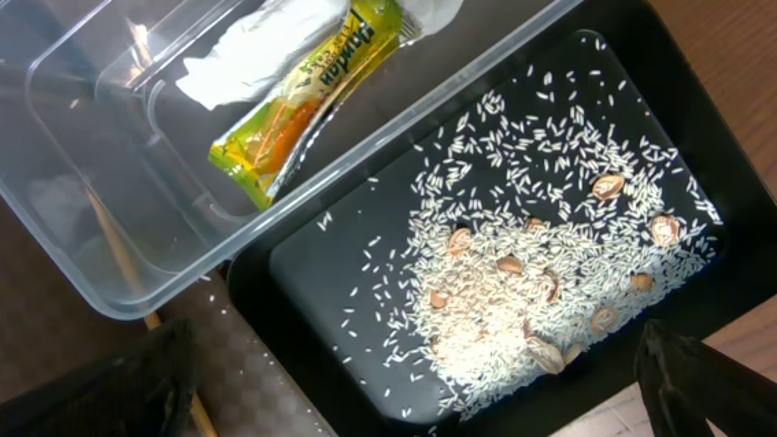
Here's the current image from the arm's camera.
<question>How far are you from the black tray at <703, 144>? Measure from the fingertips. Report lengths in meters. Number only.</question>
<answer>0.233</answer>
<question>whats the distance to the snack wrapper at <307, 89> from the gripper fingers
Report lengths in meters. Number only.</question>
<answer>0.181</answer>
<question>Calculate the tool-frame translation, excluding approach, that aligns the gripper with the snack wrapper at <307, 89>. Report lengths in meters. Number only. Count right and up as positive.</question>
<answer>-0.058, 0.024</answer>
